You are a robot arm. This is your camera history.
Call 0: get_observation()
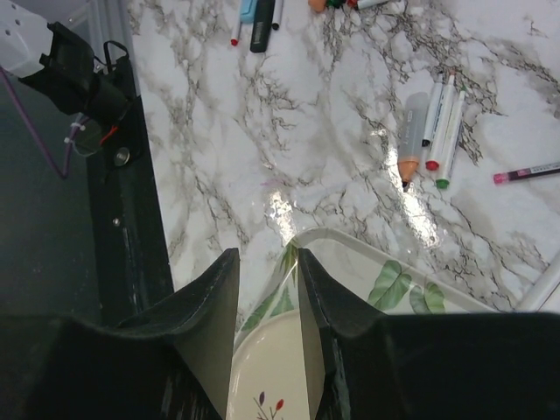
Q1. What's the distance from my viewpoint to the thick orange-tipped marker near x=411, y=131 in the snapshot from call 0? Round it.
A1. 35 centimetres

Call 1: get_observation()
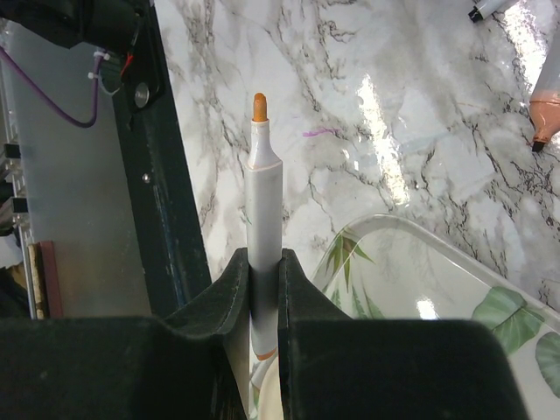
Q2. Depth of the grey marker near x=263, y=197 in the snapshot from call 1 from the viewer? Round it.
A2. 11 centimetres

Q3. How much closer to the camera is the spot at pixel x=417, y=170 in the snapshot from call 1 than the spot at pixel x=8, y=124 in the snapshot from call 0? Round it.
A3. 43 centimetres

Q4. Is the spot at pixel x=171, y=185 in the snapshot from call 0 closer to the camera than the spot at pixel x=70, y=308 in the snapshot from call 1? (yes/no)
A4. Yes

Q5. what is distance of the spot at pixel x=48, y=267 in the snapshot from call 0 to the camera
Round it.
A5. 53 centimetres

